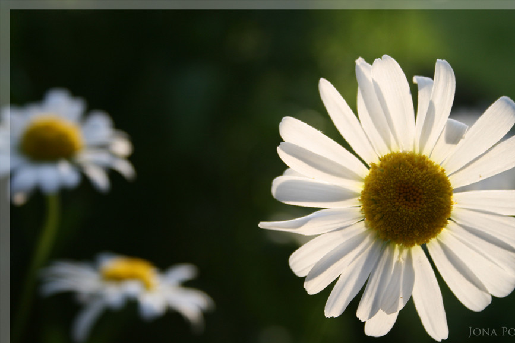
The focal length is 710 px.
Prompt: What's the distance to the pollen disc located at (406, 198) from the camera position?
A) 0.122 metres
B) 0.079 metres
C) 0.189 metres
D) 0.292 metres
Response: A

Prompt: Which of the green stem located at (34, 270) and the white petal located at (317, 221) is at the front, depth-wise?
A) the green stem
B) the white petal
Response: B

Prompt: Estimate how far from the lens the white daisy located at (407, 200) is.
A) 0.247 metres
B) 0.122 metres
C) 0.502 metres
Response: B

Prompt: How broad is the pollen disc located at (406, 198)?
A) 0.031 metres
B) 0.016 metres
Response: B

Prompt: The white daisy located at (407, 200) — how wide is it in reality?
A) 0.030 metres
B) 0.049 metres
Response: B

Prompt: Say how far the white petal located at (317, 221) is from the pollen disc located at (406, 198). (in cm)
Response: 1.7 centimetres.

